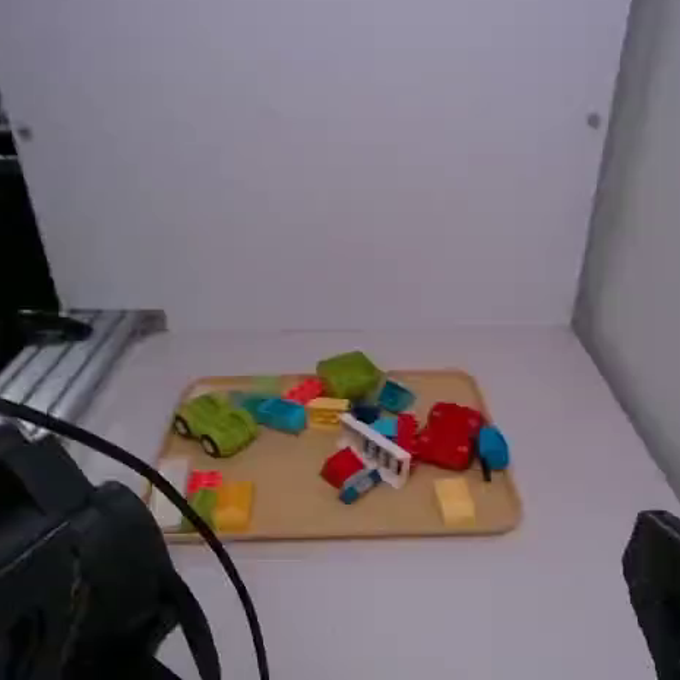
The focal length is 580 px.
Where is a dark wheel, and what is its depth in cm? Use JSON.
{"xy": [180, 424], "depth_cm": 66.5}
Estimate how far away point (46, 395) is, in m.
0.69
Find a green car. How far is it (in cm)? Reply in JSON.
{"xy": [225, 427], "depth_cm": 65.1}
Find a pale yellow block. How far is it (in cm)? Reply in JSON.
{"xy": [323, 413], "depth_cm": 67.5}
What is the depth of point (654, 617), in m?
0.09
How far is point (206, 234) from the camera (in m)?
0.82
